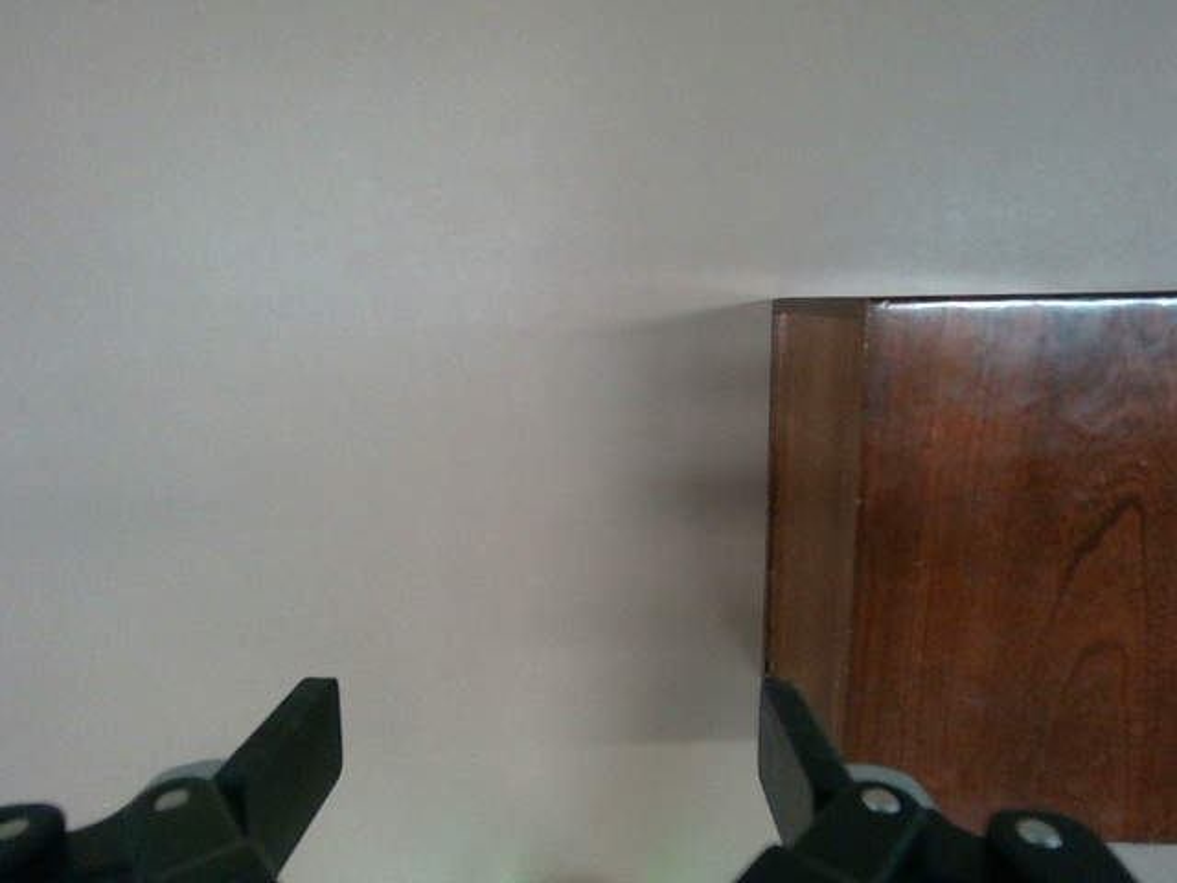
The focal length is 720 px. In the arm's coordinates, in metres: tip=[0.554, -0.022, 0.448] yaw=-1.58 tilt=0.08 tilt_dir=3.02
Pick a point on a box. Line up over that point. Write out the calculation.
Box: at (994, 554)
Where the gripper would land: (586, 435)
Offset right in the image ≈ 0.238 m
Offset up in the image ≈ -0.043 m
Image right, in the arm's axes = (cos(yaw), sin(yaw)) = (cos(-1.58), sin(-1.58)) = (-0.009, -1.000)
Image up, in the arm's axes = (-sin(yaw), cos(yaw)) = (1.000, -0.009)
Move = offset right × image right + offset up × image up = 0.238 × (-0.009, -1.000) + (-0.043) × (1.000, -0.009) = (-0.045, -0.238) m
Target = tip + move = (0.554, -0.022) + (-0.045, -0.238) = (0.509, -0.260) m
Distance to move = √((-0.045)² + (-0.238)²) = 0.242 m
Lined up before the move (within 0.02 m)? 0.242 ≥ 0.02, so no
